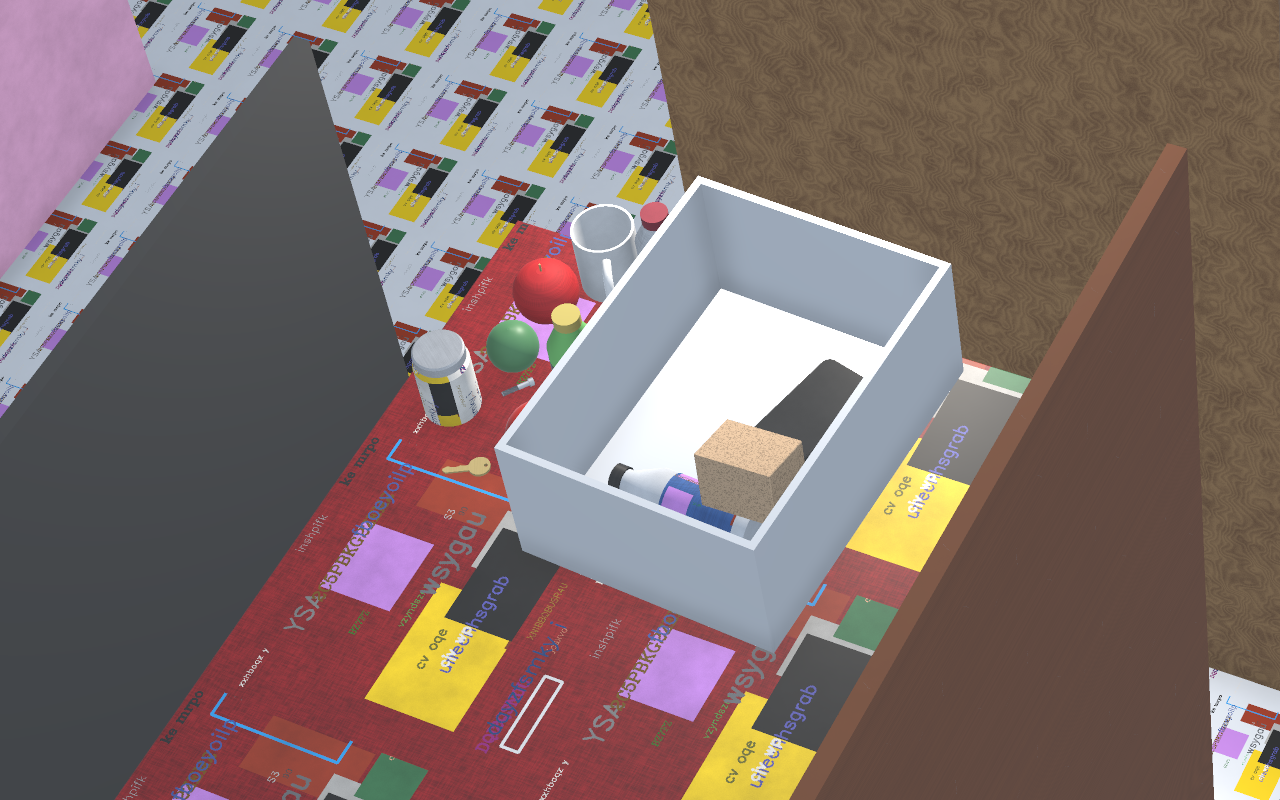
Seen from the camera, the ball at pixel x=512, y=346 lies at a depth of 3.90m.
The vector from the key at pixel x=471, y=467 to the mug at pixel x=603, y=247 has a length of 0.31m.
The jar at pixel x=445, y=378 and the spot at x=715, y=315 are 0.31m apart.
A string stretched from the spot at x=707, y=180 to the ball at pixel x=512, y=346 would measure 0.27m.
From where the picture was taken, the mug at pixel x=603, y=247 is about 4.02m away.
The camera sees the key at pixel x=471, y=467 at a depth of 3.87m.
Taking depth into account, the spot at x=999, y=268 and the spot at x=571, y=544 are 0.81m apart.
